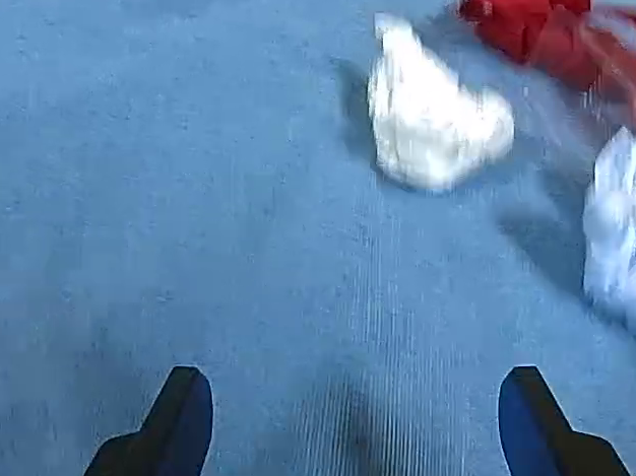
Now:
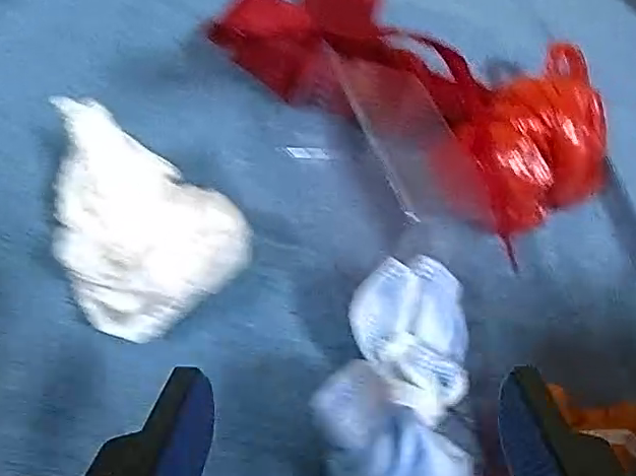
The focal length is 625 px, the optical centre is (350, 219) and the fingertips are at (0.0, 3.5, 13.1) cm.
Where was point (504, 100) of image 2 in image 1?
out of view
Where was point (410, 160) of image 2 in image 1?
[612, 108]
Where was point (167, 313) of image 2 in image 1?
[460, 169]
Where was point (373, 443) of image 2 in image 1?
[626, 234]
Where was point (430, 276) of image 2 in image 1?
out of view
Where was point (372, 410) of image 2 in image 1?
[619, 221]
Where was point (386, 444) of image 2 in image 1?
[630, 241]
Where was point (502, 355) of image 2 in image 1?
out of view
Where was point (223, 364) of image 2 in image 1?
[496, 216]
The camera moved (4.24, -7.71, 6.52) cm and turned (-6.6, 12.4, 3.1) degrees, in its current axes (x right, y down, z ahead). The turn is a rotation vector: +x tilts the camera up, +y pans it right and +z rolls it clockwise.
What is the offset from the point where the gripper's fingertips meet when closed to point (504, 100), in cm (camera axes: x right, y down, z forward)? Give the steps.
Same point in image 1: out of view, so can't triangulate
Depth: about 22.7 cm
Right of the camera: about 5.8 cm
Down from the camera: about -4.5 cm
Offset = (right, down, depth) - fingertips = (5.8, -4.5, 22.7) - (0.0, 3.5, 13.1) = (5.8, -8.0, 9.6) cm
If I closed now, would that point be between the fingertips? no
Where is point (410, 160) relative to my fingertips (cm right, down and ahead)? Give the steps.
Same point in image 1: (612, 108)
Lens distortion: too large to triangulate
Depth: about 20.3 cm
Right of the camera = (x - centre x) * depth / focal length = (410 - 350) * 20.3 / 625 = 1.9 cm
Down from the camera = (y - centre y) * depth / focal length = (160 - 219) * 20.3 / 625 = -1.9 cm
Offset = (right, down, depth) - fingertips = (1.9, -1.9, 20.3) - (0.0, 3.5, 13.1) = (1.9, -5.4, 7.2) cm
If I closed now, would that point be between the fingertips? no
